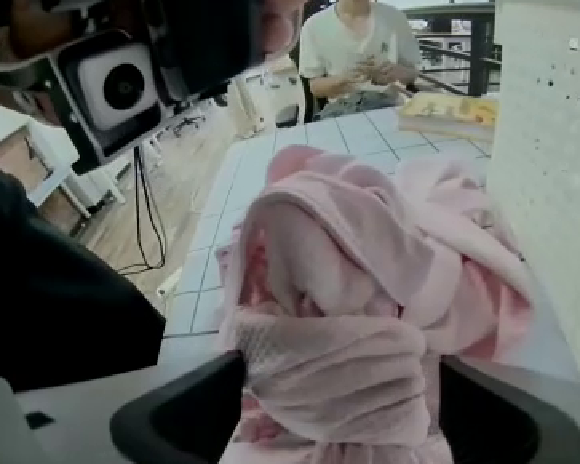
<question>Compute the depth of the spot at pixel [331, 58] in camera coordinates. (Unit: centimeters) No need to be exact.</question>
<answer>87 centimeters</answer>
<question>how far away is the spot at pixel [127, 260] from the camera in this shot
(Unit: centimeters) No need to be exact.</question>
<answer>184 centimeters</answer>
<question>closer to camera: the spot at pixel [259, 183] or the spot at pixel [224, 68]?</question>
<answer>the spot at pixel [224, 68]</answer>
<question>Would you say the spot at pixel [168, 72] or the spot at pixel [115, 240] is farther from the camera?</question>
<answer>the spot at pixel [115, 240]</answer>
